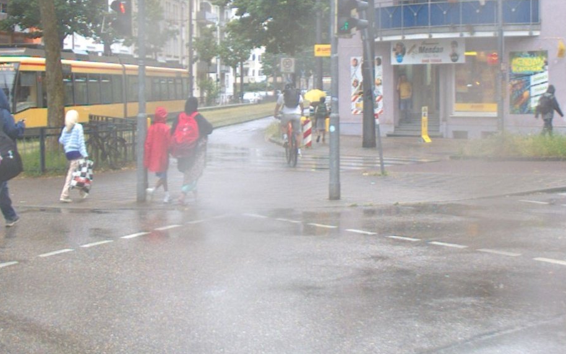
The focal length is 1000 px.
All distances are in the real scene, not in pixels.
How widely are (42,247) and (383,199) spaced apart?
601 cm

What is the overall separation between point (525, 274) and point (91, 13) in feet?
156

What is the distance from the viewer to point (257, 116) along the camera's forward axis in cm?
1515

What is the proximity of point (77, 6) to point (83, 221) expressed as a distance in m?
39.4

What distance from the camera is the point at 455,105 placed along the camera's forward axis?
3459 centimetres

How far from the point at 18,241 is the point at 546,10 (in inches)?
972

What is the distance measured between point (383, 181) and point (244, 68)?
3919 millimetres

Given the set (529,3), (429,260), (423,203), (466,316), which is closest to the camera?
(466,316)

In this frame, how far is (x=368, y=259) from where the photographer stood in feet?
31.4

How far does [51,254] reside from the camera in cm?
1013

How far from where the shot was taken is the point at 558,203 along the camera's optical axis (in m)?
7.48

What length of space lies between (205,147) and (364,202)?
2.47 meters

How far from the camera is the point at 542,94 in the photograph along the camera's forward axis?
95.8 ft

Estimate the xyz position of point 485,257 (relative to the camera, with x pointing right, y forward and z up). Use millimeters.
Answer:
(1927, 9565, -721)

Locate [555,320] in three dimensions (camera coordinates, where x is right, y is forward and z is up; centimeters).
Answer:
(204, 755, -102)

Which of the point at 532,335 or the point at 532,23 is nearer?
the point at 532,335

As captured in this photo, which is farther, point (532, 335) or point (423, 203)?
point (423, 203)

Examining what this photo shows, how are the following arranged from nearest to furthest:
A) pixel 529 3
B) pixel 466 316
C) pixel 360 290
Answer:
pixel 466 316 → pixel 360 290 → pixel 529 3

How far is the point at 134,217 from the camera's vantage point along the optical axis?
1331cm

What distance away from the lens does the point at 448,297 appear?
7730 millimetres

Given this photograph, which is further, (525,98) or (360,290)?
(525,98)

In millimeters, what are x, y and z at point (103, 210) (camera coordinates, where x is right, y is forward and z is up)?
(-2644, 14814, -472)

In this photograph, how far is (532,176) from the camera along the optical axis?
7715 mm
